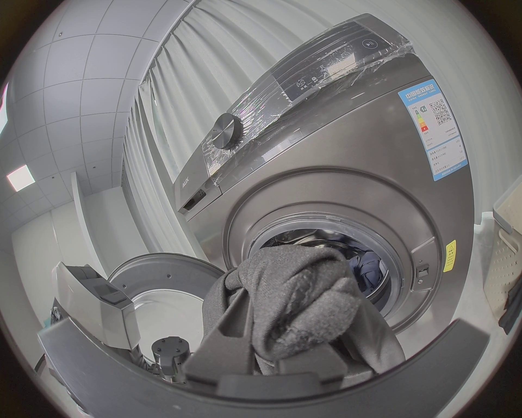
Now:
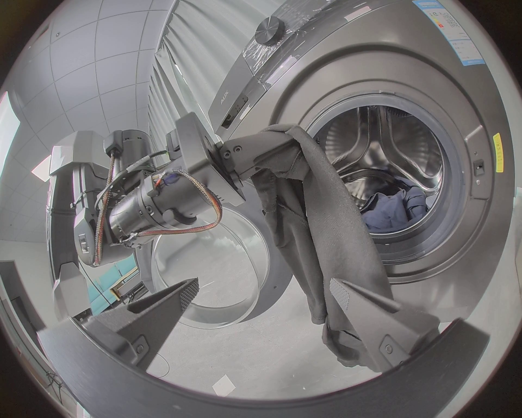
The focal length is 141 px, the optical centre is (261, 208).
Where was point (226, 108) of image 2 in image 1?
[186, 194]
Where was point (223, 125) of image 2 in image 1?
[185, 207]
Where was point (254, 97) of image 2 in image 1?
[211, 195]
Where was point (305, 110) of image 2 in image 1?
[257, 218]
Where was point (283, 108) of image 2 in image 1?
[238, 211]
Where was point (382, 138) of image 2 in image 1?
hidden
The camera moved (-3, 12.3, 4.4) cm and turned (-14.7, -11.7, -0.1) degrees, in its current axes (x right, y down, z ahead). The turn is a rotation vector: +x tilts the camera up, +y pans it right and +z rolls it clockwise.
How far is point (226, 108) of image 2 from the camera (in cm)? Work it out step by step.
Same point in image 1: (186, 194)
Lens distortion: too large to triangulate
Depth by eye: about 29.2 cm
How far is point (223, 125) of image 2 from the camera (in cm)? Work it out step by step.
Same point in image 1: (185, 207)
Lens distortion: too large to triangulate
Depth by eye: about 33.4 cm
